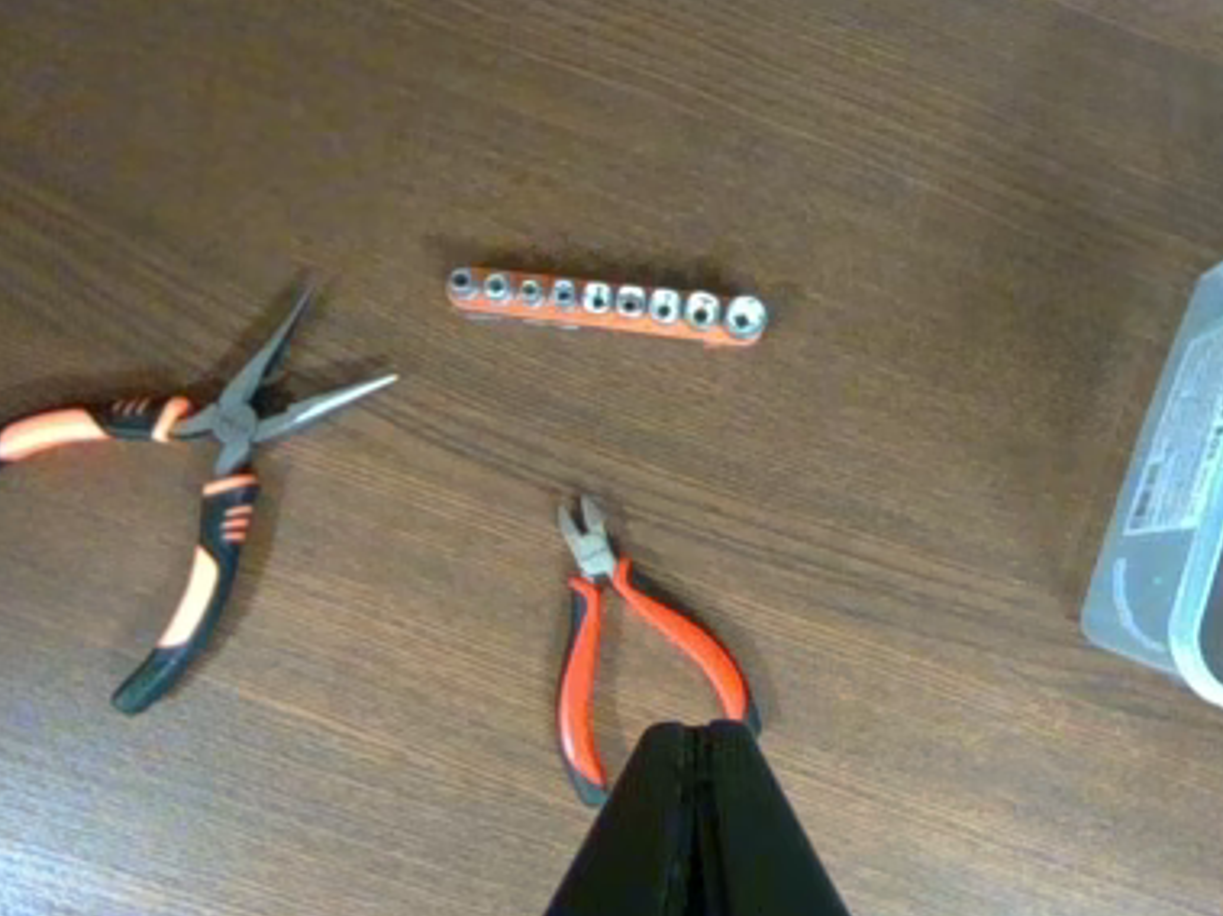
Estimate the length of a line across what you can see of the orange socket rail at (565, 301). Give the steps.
True span ≈ 12.1 cm
Edge pixels: (448, 288), (765, 325)
Span in the image = √((765 − 448)² + (325 − 288)²) = 319 px
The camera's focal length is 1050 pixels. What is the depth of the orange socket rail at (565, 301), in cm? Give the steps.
Distance from the camera = focal length × true span ÷ span in the image = 1050 × 12.1 ÷ 319 = 39.8 cm
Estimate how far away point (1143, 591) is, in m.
0.349
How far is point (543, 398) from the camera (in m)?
0.405
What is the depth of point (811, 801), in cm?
39.0
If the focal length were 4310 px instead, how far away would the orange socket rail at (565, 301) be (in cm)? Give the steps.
Distance from the camera = focal length × true span ÷ span in the image = 4310 × 12.1 ÷ 319 = 163.5 cm
